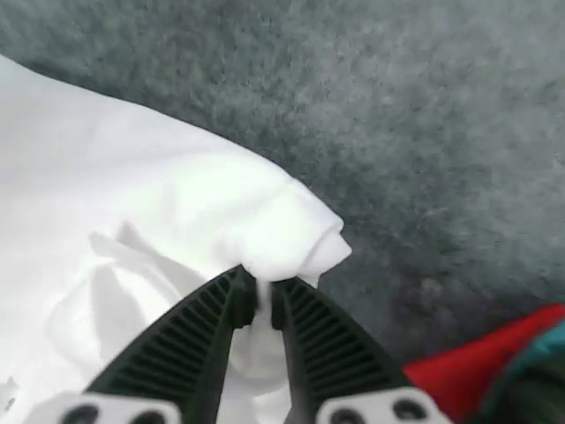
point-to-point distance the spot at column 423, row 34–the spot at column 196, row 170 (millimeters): 156
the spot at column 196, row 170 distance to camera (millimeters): 150
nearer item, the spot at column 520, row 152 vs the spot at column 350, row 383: spot at column 350, row 383
